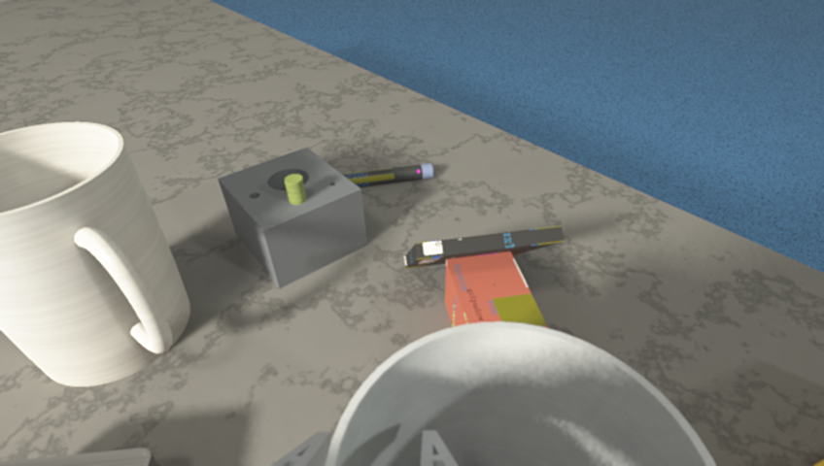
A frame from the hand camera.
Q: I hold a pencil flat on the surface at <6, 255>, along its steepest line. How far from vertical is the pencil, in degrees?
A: 1
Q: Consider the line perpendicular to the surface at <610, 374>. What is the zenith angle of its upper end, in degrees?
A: 90
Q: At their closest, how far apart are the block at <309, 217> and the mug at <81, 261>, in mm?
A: 51
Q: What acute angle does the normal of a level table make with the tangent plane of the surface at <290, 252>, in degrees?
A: 0
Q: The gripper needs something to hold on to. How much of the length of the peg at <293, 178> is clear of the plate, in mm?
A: 17
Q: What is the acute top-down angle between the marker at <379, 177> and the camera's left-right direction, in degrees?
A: 12
